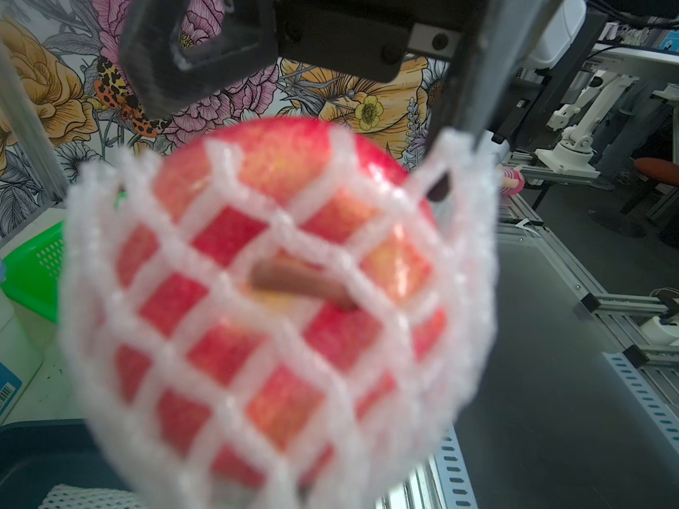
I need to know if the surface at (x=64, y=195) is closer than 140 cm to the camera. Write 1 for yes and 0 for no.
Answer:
1
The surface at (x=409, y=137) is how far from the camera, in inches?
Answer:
25.4
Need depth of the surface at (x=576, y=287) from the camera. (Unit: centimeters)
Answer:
69.9
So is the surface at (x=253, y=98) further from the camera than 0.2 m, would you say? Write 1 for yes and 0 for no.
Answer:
1
